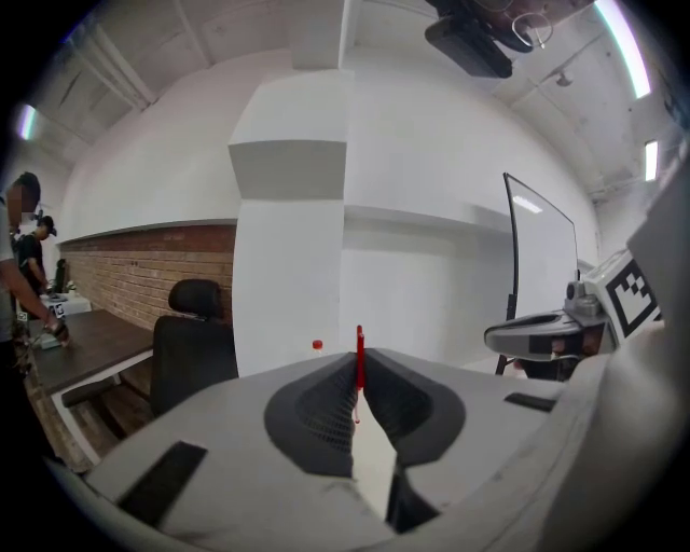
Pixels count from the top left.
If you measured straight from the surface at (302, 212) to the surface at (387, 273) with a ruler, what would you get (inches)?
Around 17.9 inches

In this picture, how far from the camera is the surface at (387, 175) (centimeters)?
Around 60.3 centimeters

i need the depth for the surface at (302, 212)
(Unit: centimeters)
Around 54.0 centimeters

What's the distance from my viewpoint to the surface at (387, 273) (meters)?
Around 0.748 meters

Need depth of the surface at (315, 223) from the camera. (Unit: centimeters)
Around 54.4 centimeters

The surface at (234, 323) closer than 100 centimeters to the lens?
Yes

